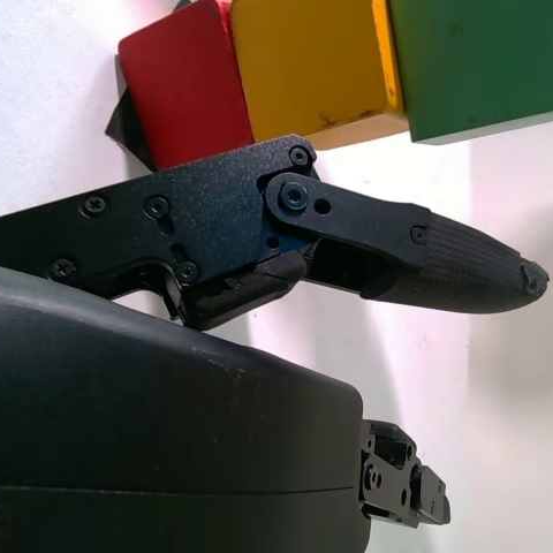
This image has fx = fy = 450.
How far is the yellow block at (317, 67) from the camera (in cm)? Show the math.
Actual span ≈ 4.8 cm
Endpoints: (242, 80), (394, 55)
Apparent span = √((394 - 242)² + (80 - 55)²) = 154 px
Depth = focal length × actual span / apparent span = 450 × 4.8 / 154 = 14.0 cm
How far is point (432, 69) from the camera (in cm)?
13.3
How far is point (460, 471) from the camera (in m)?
0.506
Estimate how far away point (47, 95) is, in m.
0.138
